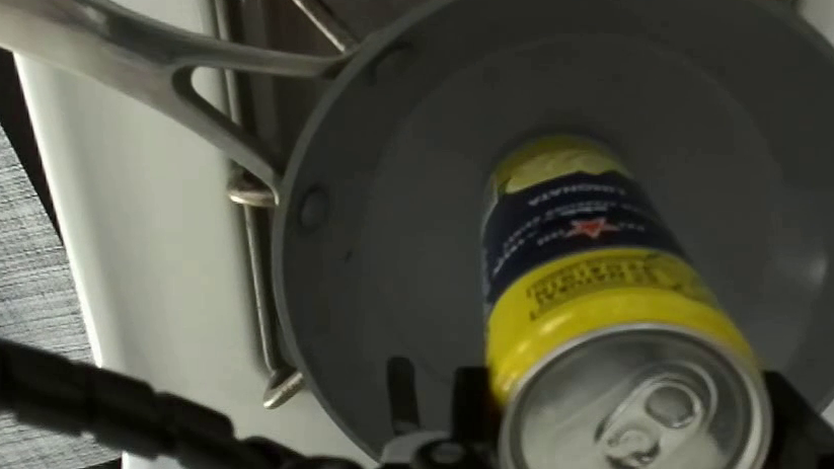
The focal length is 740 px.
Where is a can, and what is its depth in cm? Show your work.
Position in the image: (624, 377)
Edge pixels: (502, 410), (697, 275)
Span in the image = sqrt((697 - 502)**2 + (410 - 275)**2) = 237 px
Physical span ~ 5.2 cm
Distance = focal length * physical span / span in the image = 740 * 5.2 / 237 = 16.2 cm
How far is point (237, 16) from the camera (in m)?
0.279
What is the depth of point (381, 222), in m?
0.279
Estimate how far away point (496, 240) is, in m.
0.205
